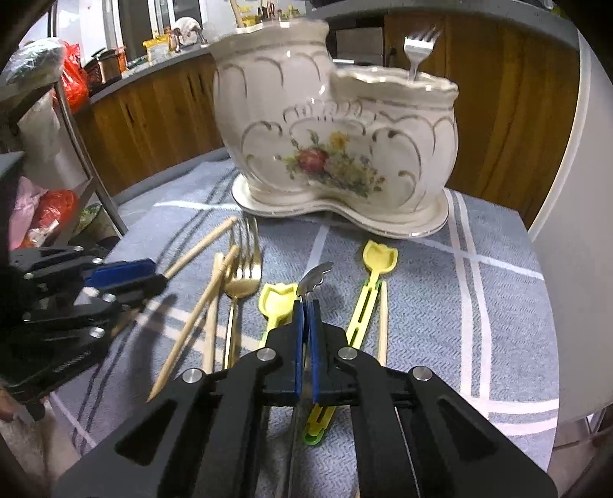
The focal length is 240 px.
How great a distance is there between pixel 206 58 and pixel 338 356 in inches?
59.73

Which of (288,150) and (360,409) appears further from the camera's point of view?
(288,150)

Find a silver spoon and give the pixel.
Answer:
(313, 278)

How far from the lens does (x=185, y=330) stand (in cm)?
13.6

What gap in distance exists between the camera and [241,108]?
12.0 cm

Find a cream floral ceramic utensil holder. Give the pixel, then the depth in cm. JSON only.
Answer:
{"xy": [333, 126], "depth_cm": 12.2}

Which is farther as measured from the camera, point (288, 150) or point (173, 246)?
point (173, 246)

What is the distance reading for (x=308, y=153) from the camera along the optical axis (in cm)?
13.9

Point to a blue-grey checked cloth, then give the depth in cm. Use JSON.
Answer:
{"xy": [479, 307], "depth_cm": 12.8}

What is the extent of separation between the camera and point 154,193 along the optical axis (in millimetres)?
1294

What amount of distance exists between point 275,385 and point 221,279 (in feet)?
0.36

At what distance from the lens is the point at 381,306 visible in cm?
13.8

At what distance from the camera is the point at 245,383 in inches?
2.53

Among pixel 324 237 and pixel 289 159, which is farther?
pixel 324 237

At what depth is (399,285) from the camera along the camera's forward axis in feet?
0.49

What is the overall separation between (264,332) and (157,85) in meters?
1.49

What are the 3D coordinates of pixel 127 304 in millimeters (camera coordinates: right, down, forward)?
(-112, 34, 116)

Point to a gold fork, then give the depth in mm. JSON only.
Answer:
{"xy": [241, 276], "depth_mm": 165}

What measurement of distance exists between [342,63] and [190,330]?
63.8 centimetres

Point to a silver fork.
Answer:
[418,50]

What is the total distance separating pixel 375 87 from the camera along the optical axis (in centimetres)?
9.4

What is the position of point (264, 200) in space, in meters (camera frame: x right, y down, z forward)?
(-0.031, -0.040, 0.184)
